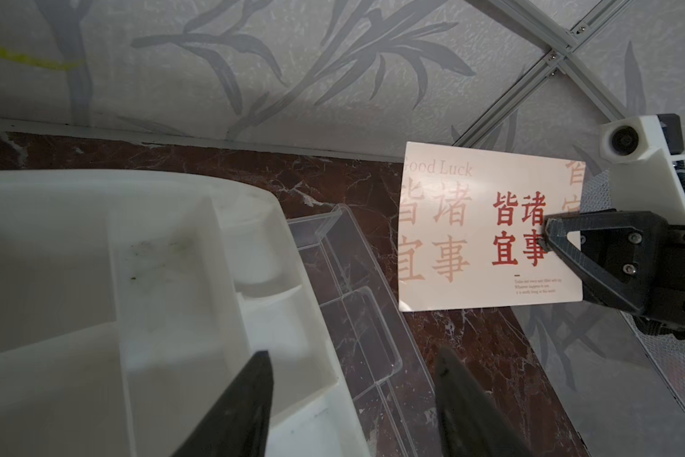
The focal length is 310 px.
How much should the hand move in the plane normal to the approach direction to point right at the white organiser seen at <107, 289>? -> It's 13.7 cm left and 3.4 cm down.
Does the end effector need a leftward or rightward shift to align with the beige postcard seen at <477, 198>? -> Easy: right.
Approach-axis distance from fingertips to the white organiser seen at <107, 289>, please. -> Around 6.7 cm forward.
